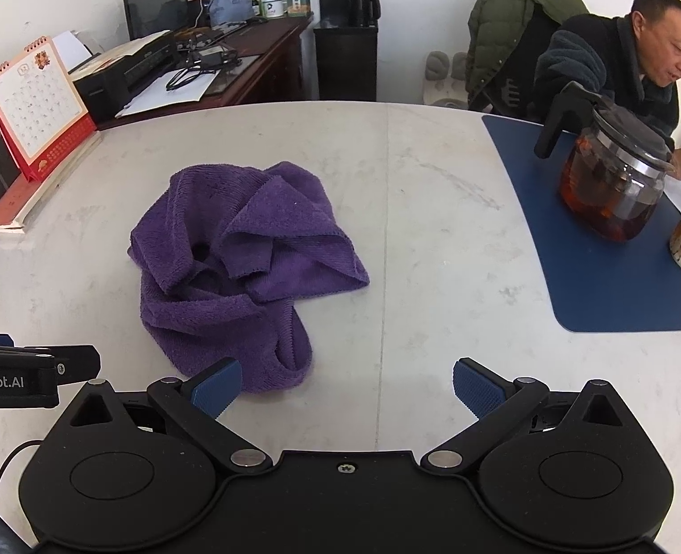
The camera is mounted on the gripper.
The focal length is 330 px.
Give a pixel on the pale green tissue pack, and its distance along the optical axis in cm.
no pale green tissue pack in view
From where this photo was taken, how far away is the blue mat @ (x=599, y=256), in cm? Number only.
29
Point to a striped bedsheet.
striped bedsheet not found
